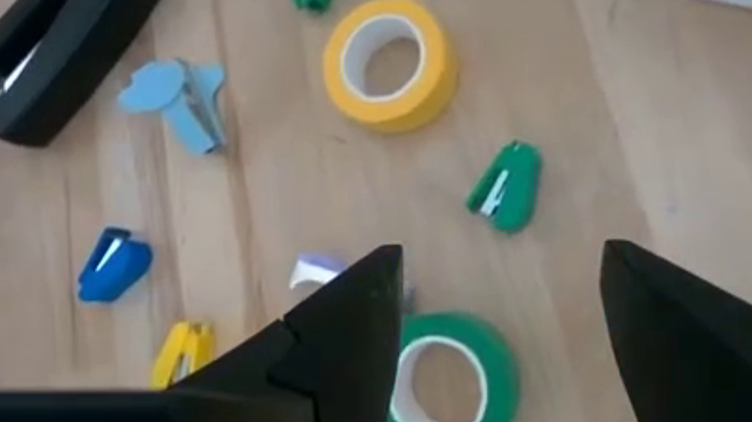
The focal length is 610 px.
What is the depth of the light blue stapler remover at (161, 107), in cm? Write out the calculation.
Real size ~ 4.8 cm
Endpoints: (120, 107), (217, 107)
Size in the image = 217 - 120 = 97 px
Depth = focal length * real size / size in the image = 610 * 4.8 / 97 = 30.2 cm
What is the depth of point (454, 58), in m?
0.287
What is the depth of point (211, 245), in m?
0.317
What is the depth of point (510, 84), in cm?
28.7
